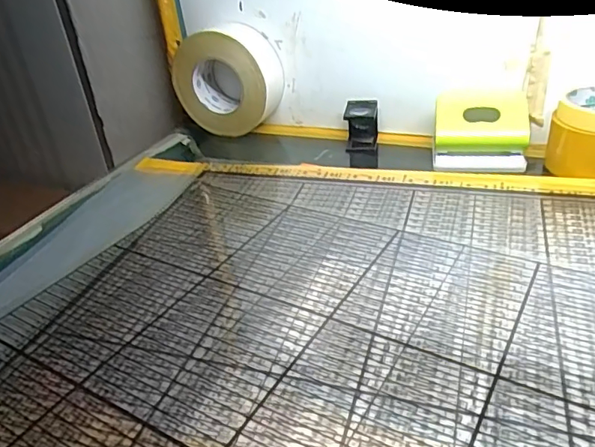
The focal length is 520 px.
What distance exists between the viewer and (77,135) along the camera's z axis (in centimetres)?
116.1

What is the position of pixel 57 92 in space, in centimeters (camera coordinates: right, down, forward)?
(-51.2, -27.9, 110.0)

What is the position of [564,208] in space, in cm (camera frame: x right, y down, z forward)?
(25.6, -1.5, 49.5)

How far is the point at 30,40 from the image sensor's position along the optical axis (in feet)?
3.317

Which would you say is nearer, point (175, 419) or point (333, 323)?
point (175, 419)

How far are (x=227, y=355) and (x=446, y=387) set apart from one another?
0.493 feet

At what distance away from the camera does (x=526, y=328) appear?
14.37 inches

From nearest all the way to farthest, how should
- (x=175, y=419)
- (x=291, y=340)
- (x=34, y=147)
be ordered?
(x=175, y=419) < (x=291, y=340) < (x=34, y=147)

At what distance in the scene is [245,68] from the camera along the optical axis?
2.188 feet

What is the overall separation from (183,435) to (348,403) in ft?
0.339

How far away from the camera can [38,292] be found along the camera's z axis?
1.510ft

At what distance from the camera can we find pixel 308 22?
673 mm

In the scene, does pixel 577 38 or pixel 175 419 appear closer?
pixel 175 419

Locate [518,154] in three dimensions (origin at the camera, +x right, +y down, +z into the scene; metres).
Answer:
(0.248, -0.077, 0.579)

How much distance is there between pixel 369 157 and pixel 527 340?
1.302 feet

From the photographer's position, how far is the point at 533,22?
562 millimetres

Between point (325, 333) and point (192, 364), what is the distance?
9.8cm

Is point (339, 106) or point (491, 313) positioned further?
point (339, 106)

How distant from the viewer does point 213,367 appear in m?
0.358

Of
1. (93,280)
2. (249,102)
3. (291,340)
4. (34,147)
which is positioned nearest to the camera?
(291,340)

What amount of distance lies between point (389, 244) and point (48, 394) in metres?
0.297

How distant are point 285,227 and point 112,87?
23.93 inches

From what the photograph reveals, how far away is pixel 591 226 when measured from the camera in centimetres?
46.5
